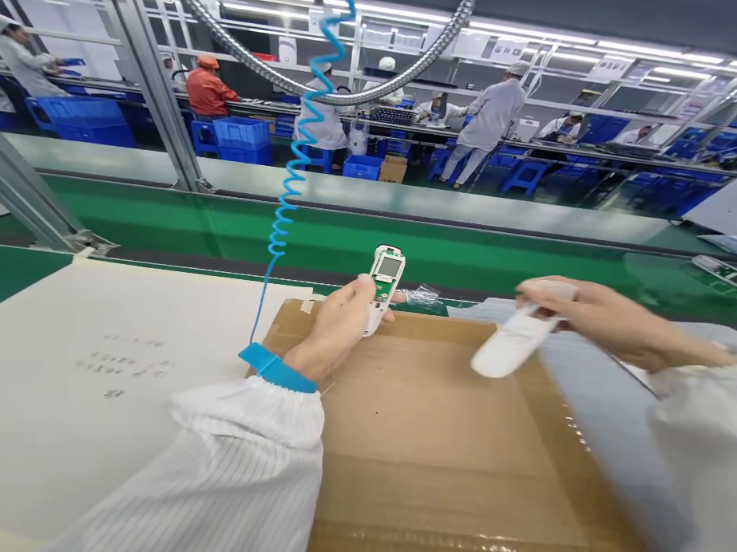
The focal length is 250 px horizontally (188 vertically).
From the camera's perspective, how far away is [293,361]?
0.692 feet

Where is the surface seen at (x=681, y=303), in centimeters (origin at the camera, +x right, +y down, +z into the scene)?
(125.6, 14.5, 107.7)

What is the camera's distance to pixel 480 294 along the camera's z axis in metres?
0.44

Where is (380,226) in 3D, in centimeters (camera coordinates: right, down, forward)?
(3.0, -18.2, 68.9)

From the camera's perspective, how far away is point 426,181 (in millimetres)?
4063

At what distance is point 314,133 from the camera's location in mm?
2741

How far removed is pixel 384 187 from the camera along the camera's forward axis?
3073mm

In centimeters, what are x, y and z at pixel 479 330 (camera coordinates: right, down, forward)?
(16.0, 10.6, 37.6)

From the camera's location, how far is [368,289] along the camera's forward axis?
27.9 cm

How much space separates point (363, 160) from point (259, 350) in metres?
3.19

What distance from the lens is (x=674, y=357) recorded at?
20.8cm

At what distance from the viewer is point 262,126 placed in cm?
261.5

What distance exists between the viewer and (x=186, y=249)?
2.885ft
